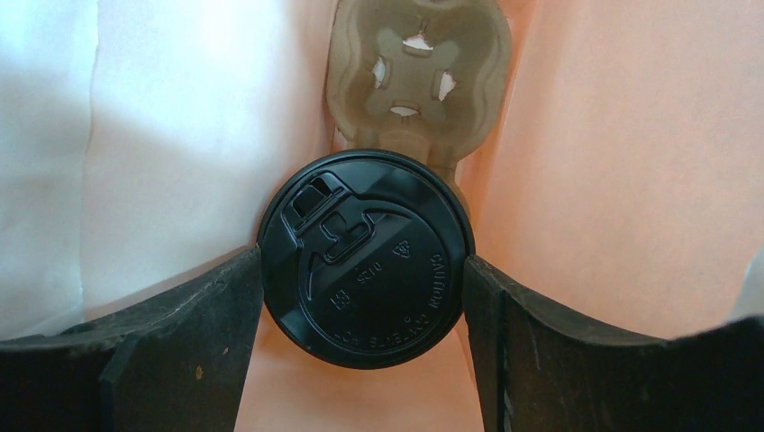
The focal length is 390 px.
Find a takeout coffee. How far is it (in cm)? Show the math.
Pixel: (365, 261)
Endpoints: (354, 151), (378, 367)
Size in the image = √((378 − 354)² + (367 − 151)²) = 217 px
Actual size ≈ 8.2 cm
Depth = focal length × actual size ÷ size in the image = 390 × 8.2 ÷ 217 = 14.7 cm
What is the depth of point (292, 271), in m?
0.143
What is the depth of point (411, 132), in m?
0.167
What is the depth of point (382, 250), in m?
0.146
